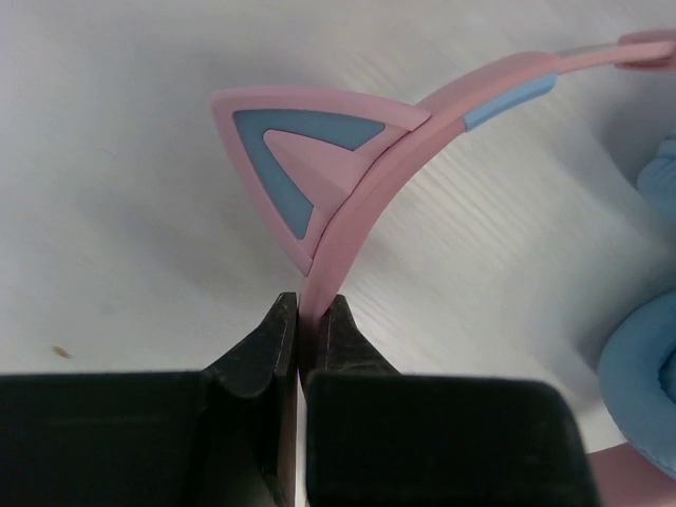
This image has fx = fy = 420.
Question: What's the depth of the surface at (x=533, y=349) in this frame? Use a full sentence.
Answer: The depth of the surface at (x=533, y=349) is 187 mm.

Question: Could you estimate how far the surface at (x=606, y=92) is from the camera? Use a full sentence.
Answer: From the viewpoint of this photo, the surface at (x=606, y=92) is 150 mm away.

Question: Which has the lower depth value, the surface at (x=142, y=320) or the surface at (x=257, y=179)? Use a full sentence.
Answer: Between the surface at (x=142, y=320) and the surface at (x=257, y=179), the one closer to the camera is the surface at (x=257, y=179).

